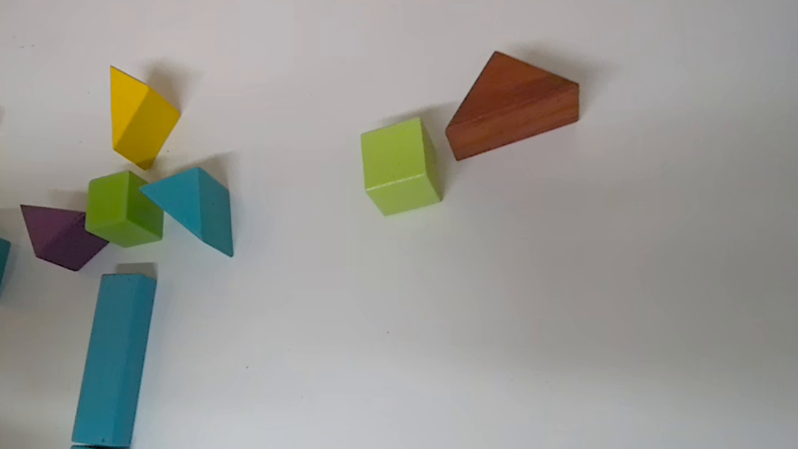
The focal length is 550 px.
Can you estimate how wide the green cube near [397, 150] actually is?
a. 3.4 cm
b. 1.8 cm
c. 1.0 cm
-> a
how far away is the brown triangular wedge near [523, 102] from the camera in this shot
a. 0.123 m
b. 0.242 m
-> b
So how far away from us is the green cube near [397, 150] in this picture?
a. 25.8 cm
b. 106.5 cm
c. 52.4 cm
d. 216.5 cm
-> a
